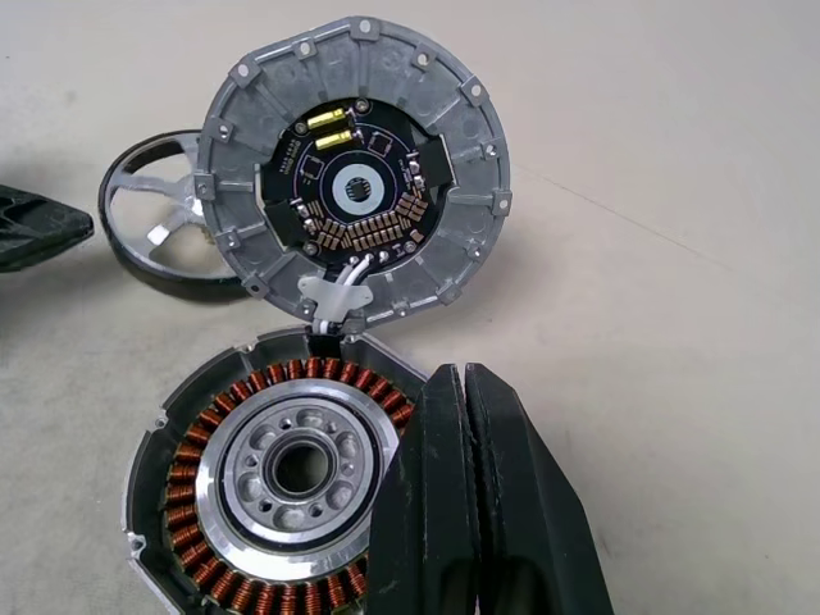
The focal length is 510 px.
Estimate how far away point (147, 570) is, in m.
0.11
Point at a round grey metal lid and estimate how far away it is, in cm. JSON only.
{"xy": [368, 58], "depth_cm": 12.3}
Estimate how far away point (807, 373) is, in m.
0.17
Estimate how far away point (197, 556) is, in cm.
12.0
